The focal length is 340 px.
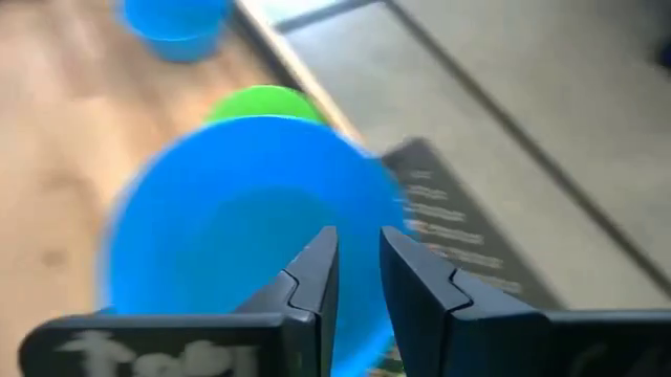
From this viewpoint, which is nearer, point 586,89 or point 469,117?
point 469,117

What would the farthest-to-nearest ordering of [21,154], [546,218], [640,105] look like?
1. [640,105]
2. [546,218]
3. [21,154]

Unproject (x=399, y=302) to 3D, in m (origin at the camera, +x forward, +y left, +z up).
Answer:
(0.085, -0.016, -0.029)

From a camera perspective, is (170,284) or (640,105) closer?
(170,284)

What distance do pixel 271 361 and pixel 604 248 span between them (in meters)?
1.71

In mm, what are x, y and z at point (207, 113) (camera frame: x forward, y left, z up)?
(389, 145, 84)

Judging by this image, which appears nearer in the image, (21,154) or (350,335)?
(350,335)

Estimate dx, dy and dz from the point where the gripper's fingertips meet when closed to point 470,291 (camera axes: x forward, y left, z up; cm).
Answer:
(-4.4, -1.5, -0.2)

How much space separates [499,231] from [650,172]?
1.88 meters

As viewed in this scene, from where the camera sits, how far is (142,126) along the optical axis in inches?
14.69

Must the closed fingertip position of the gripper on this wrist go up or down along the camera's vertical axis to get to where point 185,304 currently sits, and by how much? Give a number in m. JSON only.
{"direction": "down", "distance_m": 0.033}

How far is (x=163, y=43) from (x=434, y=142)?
125.4 cm

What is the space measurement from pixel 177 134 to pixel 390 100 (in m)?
1.28

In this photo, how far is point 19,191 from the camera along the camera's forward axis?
328mm

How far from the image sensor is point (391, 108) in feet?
4.98

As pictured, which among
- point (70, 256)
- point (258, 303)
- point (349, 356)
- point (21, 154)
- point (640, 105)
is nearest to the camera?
point (258, 303)

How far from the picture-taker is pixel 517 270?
0.19m

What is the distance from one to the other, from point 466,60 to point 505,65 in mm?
211

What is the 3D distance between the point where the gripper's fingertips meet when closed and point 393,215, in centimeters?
3.5

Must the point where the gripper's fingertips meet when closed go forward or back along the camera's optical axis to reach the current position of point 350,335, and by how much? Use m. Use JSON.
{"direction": "forward", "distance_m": 0.032}

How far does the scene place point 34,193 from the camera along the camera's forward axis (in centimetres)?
32.9

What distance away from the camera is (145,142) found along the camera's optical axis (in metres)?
0.36

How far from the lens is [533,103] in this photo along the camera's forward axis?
162.7 cm

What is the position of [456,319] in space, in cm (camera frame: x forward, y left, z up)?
(5.7, -2.1, -2.2)

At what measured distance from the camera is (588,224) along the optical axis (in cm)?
138.0

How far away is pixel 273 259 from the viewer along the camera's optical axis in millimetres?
169
